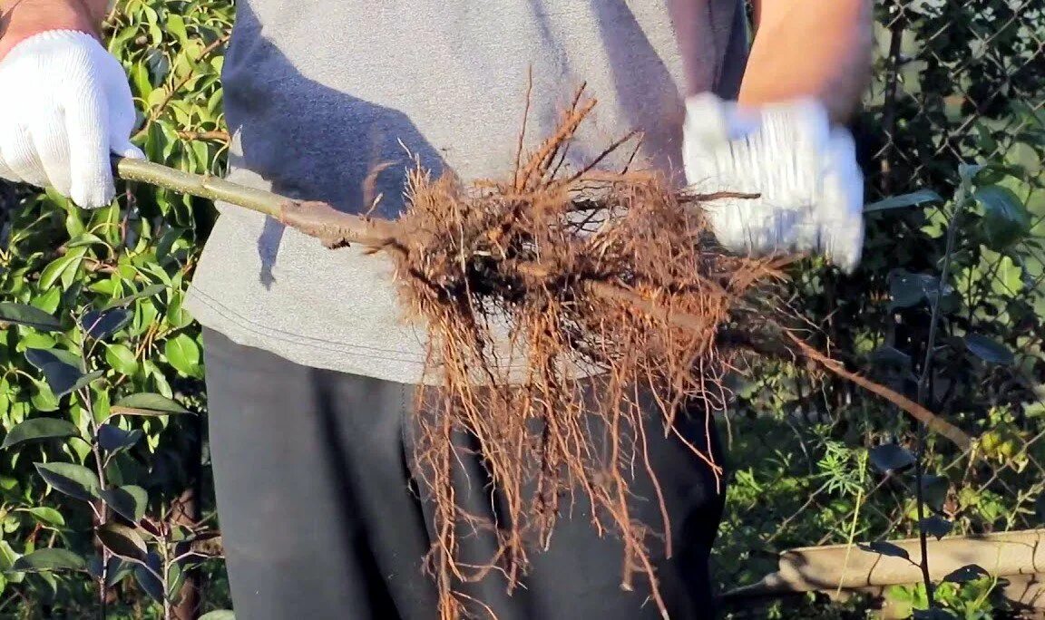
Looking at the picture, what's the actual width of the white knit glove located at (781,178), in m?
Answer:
0.11 m.
